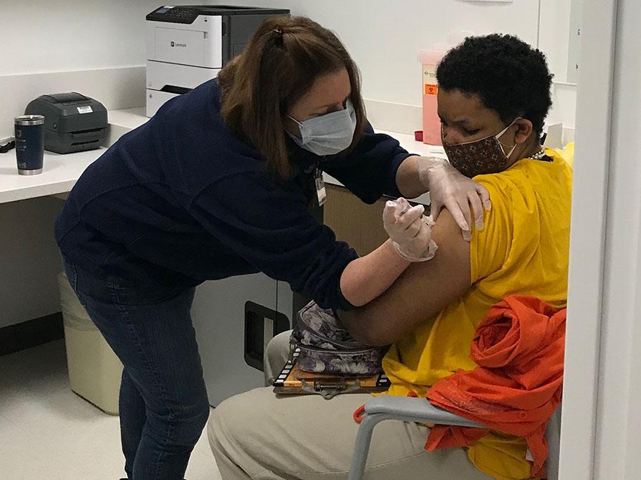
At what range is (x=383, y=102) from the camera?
303 cm

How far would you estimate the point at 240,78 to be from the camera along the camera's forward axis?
1522 millimetres

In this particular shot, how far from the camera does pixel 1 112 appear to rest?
3.12m

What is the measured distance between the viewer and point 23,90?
317 centimetres

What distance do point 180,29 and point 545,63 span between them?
70.7 inches

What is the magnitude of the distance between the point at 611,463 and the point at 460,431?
3.36ft

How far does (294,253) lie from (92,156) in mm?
1694

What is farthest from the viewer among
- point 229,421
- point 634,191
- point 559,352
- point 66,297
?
point 66,297

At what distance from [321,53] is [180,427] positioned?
0.86 meters

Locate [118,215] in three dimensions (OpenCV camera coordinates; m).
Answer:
(-0.39, -0.05, 1.68)

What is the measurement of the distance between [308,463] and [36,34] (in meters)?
2.28

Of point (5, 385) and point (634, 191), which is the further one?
point (5, 385)

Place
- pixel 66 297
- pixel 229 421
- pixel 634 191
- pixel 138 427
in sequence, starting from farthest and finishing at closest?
1. pixel 66 297
2. pixel 138 427
3. pixel 229 421
4. pixel 634 191

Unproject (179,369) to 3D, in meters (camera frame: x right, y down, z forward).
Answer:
(-0.29, 0.27, 1.83)

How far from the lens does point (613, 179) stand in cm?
42

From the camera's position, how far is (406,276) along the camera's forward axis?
4.85 feet

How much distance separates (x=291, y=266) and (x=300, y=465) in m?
0.36

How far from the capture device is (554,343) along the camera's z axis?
1.34 metres

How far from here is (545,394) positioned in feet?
4.31

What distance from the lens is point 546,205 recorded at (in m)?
1.46

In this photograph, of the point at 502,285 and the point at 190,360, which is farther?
the point at 190,360

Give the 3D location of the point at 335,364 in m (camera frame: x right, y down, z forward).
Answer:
(0.03, 0.23, 1.61)

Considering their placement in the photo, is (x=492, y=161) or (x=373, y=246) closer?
(x=492, y=161)
